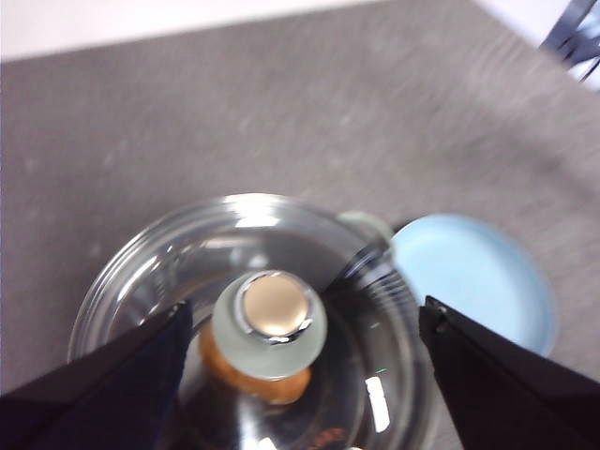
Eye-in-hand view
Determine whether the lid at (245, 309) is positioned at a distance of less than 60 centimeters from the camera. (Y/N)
Y
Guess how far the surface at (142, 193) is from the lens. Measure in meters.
It's about 0.505 meters away.
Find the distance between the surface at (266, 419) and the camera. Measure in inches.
Its depth is about 12.4 inches.
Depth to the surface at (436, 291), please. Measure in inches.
It's roughly 19.8 inches from the lens.
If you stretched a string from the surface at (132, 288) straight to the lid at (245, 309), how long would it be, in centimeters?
roughly 9.8 centimeters
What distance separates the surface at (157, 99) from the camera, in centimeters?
Roughly 59.9 centimeters from the viewpoint.
